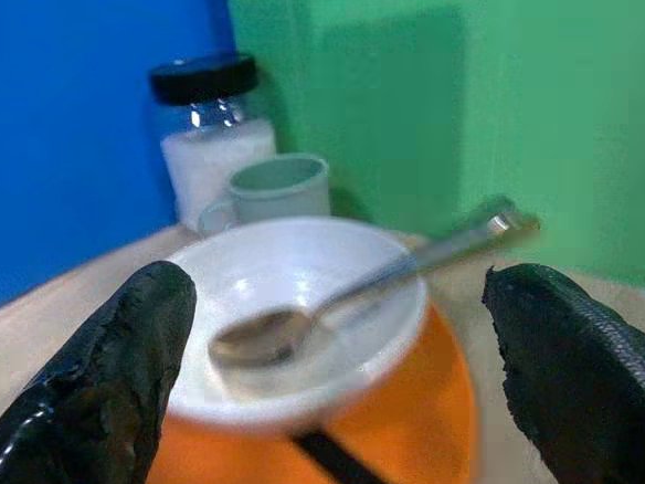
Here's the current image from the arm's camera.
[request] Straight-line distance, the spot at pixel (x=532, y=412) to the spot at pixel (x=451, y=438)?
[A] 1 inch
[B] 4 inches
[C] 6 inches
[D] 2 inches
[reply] C
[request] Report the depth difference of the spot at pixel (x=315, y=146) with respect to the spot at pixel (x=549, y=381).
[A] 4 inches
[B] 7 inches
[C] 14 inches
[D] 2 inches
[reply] C
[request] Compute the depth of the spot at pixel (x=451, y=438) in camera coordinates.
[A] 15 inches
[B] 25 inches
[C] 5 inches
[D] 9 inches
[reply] D
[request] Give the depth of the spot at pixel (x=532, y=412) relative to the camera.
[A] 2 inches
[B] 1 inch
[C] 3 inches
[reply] C
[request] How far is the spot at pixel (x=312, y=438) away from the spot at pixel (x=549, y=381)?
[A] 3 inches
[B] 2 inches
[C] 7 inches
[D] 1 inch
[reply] C
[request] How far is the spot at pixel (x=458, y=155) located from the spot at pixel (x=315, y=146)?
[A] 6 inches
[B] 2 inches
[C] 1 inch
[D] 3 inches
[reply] A
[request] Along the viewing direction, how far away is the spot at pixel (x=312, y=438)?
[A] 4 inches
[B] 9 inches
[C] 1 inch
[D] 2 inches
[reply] B
